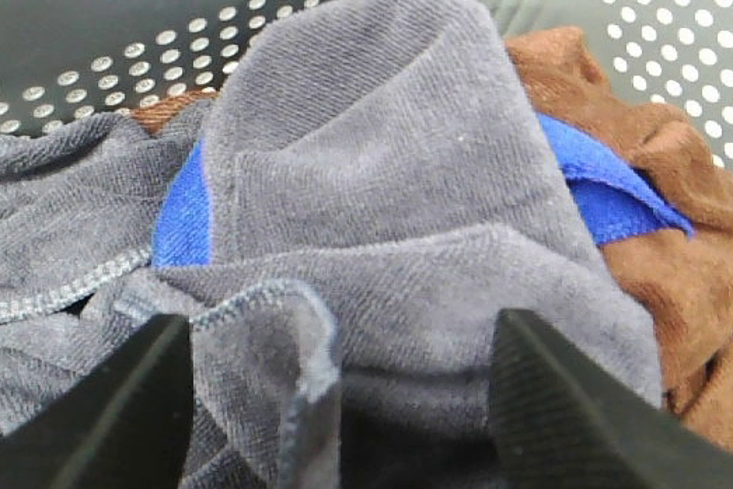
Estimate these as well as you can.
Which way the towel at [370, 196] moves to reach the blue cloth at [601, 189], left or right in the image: right.
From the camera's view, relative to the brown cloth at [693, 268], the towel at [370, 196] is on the left.
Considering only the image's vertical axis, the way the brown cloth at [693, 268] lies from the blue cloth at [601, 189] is down.
